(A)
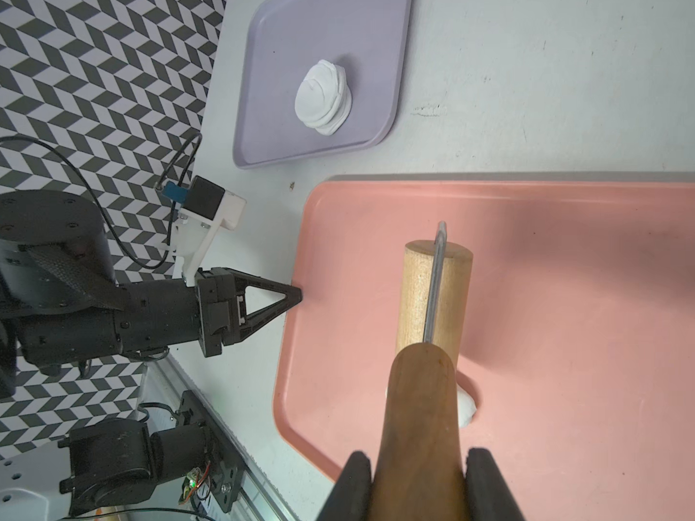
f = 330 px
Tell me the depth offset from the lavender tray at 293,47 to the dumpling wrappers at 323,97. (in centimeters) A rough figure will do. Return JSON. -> {"result_cm": -11}
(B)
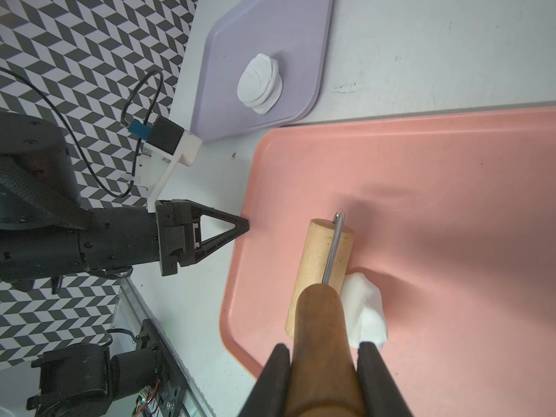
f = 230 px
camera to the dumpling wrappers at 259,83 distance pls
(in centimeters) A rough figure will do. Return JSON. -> {"result_cm": 32}
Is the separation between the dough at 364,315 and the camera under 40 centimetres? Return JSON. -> {"result": true}
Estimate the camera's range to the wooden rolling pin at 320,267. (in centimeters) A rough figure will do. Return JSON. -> {"result_cm": 17}
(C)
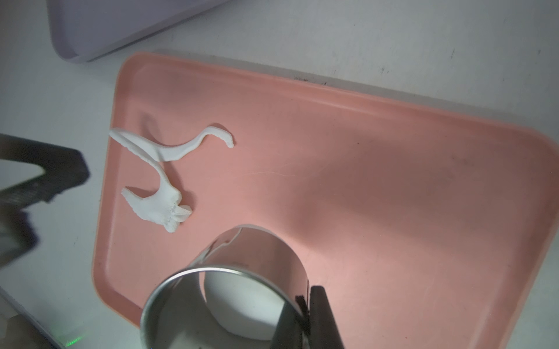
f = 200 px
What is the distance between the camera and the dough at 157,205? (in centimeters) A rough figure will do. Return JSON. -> {"result_cm": 20}
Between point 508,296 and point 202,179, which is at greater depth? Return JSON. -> {"result": "point 202,179"}
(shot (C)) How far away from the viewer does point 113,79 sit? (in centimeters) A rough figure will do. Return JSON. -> {"result_cm": 23}
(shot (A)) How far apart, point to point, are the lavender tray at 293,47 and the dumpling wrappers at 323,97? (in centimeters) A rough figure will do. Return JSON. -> {"result_cm": 16}
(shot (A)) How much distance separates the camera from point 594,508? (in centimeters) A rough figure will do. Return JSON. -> {"result_cm": 17}
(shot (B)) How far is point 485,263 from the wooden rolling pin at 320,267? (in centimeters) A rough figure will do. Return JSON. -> {"result_cm": 11}
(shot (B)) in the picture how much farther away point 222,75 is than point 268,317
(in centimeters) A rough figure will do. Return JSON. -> {"result_cm": 18}
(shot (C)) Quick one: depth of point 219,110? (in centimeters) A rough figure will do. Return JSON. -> {"result_cm": 19}
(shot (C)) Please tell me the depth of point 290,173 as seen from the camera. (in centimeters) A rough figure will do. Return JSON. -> {"result_cm": 17}
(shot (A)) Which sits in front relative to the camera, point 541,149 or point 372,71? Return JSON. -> {"result": "point 541,149"}
